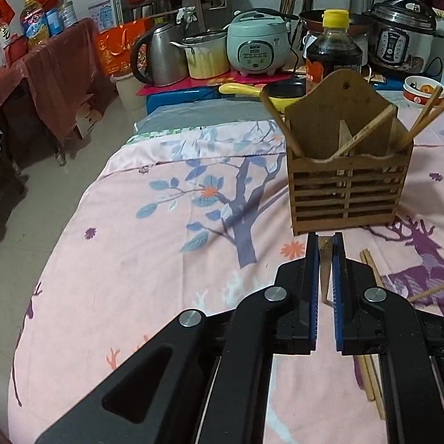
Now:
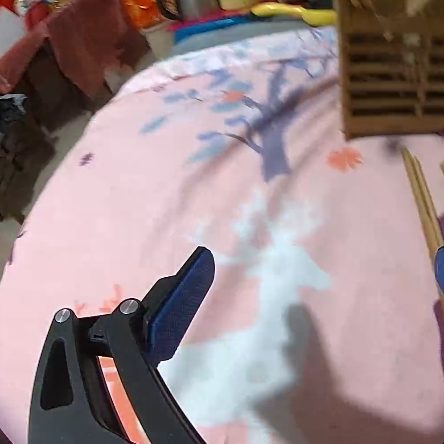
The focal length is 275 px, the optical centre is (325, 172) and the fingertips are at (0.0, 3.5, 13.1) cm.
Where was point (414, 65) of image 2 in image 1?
[341, 188]
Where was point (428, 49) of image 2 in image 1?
[351, 177]
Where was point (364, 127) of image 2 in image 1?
[306, 228]
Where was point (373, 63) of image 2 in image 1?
[311, 189]
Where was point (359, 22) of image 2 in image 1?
[300, 165]
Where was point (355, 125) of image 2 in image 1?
[300, 226]
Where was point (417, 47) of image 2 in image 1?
[343, 177]
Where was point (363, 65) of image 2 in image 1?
[304, 191]
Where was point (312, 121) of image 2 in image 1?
[270, 218]
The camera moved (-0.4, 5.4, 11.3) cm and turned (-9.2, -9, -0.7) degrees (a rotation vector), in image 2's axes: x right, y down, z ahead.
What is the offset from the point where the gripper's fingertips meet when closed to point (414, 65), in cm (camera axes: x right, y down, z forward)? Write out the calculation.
Same point in image 1: (341, 188)
Lens distortion: too large to triangulate
Estimated depth: about 20.3 cm
Right of the camera: about 7.2 cm
Down from the camera: about -8.7 cm
From the fingertips = (right, down, depth) - fingertips = (7.2, -8.7, 20.3) - (0.0, 3.5, 13.1) = (7.2, -12.2, 7.2) cm
Between the fingers? no
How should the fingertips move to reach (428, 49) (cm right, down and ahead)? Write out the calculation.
Same point in image 1: (351, 177)
Lens distortion: too large to triangulate
Estimated depth: about 19.3 cm
Right of the camera: about 8.3 cm
Down from the camera: about -9.8 cm
From the fingertips = (right, down, depth) - fingertips = (8.3, -9.8, 19.3) - (0.0, 3.5, 13.1) = (8.3, -13.3, 6.2) cm
Between the fingers? no
